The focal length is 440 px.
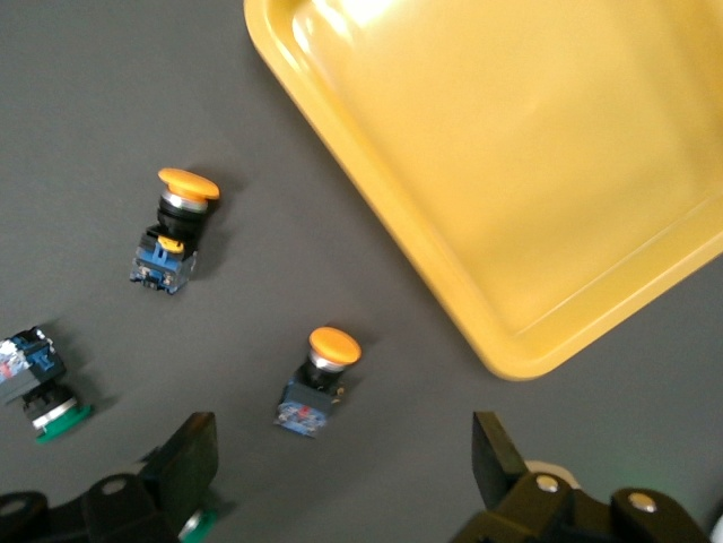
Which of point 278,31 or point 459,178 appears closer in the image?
point 278,31

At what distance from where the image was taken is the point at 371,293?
13.19 inches

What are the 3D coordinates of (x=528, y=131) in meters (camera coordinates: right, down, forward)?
(0.117, -0.101, 0.311)

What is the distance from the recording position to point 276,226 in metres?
0.318

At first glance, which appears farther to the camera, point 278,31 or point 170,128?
point 170,128

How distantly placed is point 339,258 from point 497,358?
136mm

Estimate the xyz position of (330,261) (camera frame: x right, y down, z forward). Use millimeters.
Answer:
(-25, -8, 327)

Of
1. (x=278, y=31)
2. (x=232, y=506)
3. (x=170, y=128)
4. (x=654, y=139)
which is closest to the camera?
(x=278, y=31)

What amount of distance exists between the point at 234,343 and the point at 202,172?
0.424ft

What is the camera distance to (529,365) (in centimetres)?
32.0

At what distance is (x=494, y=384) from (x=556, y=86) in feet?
0.760

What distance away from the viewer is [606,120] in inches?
12.36

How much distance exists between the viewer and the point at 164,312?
32.7cm

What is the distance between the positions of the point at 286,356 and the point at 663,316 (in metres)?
0.310

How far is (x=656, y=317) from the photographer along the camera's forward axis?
357mm

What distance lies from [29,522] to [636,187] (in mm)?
382

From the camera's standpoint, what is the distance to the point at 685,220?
333 millimetres

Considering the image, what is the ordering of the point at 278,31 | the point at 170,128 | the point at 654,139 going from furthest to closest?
the point at 654,139, the point at 170,128, the point at 278,31

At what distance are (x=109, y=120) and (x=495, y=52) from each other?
26.6cm

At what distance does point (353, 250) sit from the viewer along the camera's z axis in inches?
12.83

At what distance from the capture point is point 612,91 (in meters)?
0.309

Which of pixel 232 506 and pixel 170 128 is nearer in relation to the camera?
pixel 170 128

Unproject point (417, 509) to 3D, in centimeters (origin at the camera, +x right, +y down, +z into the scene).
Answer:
(4.7, 21.0, 38.6)
